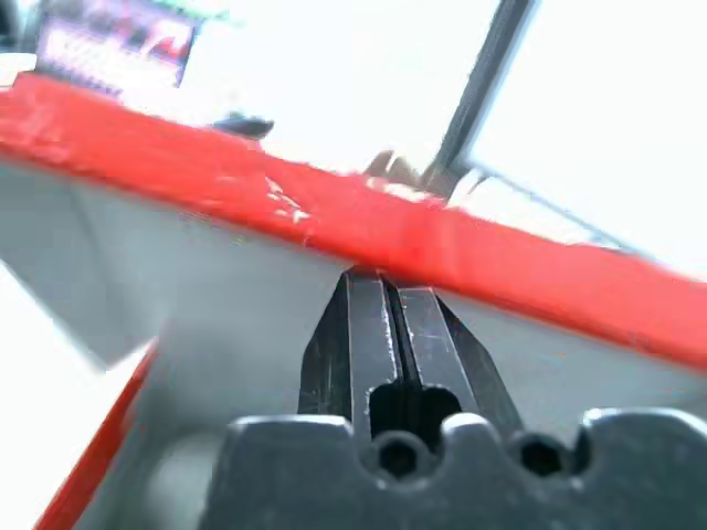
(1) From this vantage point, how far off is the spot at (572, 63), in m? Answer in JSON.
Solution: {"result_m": 0.448}
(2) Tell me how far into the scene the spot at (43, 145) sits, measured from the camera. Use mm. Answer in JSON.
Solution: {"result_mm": 105}
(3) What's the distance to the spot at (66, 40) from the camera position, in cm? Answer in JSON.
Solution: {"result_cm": 61.9}
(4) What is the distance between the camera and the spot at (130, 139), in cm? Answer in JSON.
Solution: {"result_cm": 10.9}
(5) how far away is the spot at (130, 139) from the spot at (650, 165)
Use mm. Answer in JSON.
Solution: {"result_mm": 492}
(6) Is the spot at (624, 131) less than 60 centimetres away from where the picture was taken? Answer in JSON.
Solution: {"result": true}
